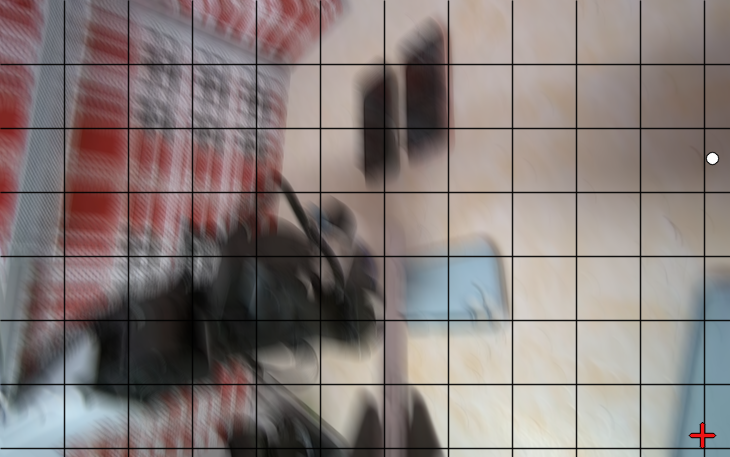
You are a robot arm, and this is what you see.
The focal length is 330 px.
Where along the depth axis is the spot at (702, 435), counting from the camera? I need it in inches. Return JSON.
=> {"estimate_in": 7.5}
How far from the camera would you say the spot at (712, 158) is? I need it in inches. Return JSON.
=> {"estimate_in": 8.0}
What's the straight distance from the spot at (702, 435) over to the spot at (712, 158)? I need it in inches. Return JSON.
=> {"estimate_in": 6.5}
